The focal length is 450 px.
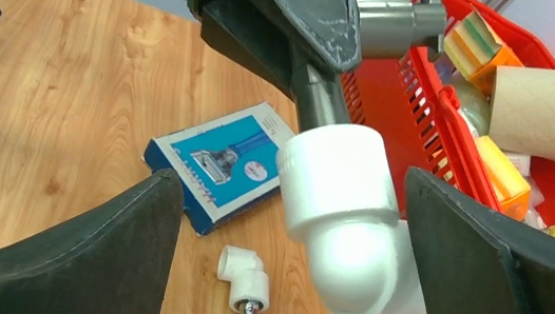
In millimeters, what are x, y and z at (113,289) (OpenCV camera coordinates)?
(-37, 30, 106)

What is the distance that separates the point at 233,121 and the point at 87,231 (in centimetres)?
47.1

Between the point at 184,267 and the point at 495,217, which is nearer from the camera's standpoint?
the point at 495,217

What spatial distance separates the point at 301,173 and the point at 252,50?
0.072 meters

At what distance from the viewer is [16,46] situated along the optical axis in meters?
0.514

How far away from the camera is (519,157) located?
1.867 feet

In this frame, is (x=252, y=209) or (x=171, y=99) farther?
(x=171, y=99)

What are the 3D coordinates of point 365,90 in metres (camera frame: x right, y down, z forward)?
(0.114, -0.087, 0.575)

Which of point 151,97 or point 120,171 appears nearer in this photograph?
point 120,171

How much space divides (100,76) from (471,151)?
1.393ft

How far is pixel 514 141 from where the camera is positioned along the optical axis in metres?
0.555

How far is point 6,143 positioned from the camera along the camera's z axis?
44.2 cm

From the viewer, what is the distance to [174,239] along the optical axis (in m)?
0.154

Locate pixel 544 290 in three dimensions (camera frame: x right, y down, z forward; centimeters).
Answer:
(4.3, 2.2, 7.3)

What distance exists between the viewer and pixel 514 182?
43.1cm

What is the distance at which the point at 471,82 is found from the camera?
2.020 ft

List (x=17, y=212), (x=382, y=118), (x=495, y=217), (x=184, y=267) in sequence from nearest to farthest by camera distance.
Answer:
(x=495, y=217) < (x=17, y=212) < (x=184, y=267) < (x=382, y=118)

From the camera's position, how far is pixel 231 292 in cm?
44.1

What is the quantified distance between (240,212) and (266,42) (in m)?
0.334

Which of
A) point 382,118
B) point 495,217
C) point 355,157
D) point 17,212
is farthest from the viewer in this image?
point 382,118

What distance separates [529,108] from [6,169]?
1.871ft

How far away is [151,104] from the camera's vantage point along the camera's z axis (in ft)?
1.831

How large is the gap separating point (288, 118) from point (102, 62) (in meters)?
0.265
